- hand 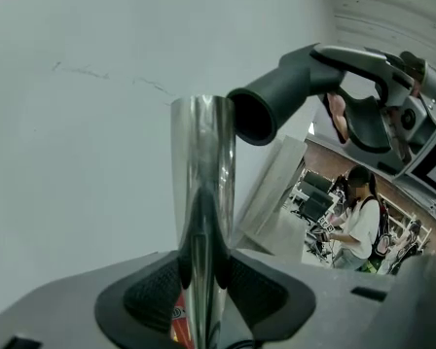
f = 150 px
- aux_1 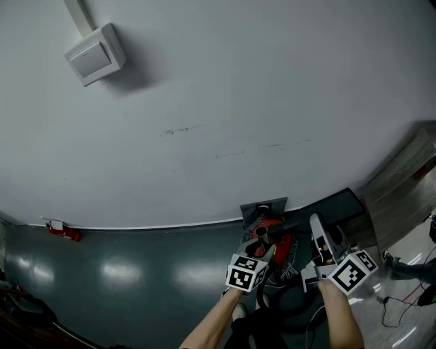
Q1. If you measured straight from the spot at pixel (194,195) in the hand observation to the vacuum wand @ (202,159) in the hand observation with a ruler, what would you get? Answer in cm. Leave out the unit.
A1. 2.2

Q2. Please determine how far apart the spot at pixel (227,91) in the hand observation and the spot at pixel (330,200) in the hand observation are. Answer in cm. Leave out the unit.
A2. 333.5

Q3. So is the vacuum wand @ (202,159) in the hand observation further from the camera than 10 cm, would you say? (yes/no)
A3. no

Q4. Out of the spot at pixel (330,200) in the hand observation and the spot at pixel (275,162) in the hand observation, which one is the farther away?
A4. spot at pixel (330,200) in the hand observation

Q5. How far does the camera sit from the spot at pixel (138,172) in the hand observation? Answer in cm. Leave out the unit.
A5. 30.3

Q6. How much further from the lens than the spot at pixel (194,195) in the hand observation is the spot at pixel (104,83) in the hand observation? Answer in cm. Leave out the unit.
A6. 9.3

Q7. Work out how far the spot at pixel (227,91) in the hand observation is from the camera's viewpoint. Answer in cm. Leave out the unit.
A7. 39.3

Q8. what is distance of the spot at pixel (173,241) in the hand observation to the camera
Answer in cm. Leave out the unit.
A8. 53.9

